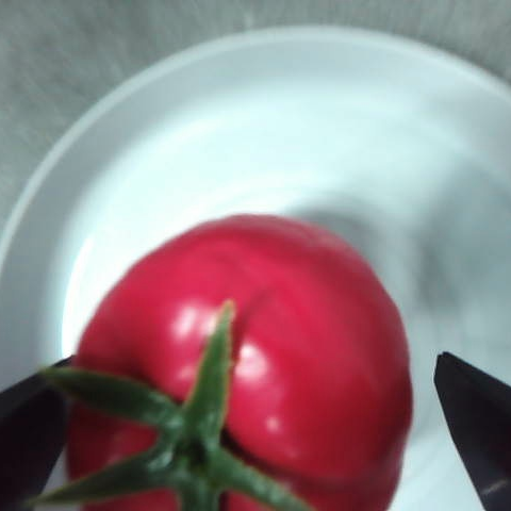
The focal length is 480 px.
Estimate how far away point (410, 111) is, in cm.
13.9
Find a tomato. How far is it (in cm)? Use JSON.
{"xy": [319, 415], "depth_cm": 8.0}
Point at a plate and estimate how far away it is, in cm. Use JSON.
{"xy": [369, 135], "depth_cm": 14.4}
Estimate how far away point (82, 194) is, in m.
0.153
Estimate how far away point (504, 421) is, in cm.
9.3
